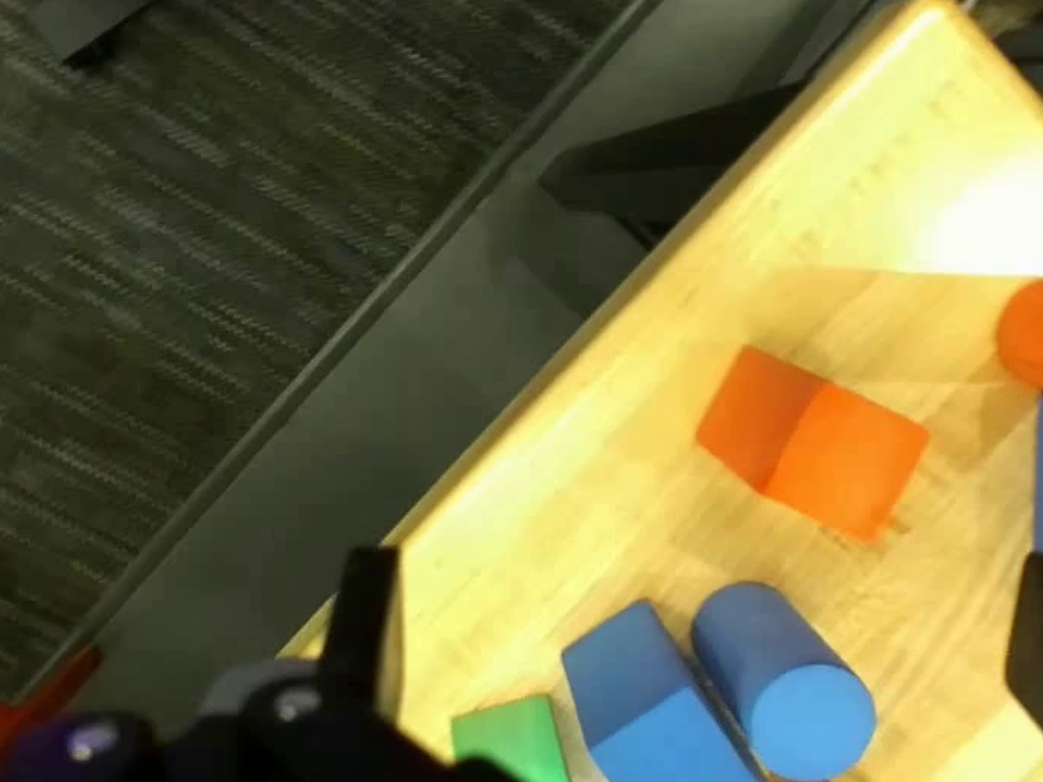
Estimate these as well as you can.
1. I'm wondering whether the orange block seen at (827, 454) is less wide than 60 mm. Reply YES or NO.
YES.
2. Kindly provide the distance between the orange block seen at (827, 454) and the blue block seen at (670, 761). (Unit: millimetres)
103 mm.
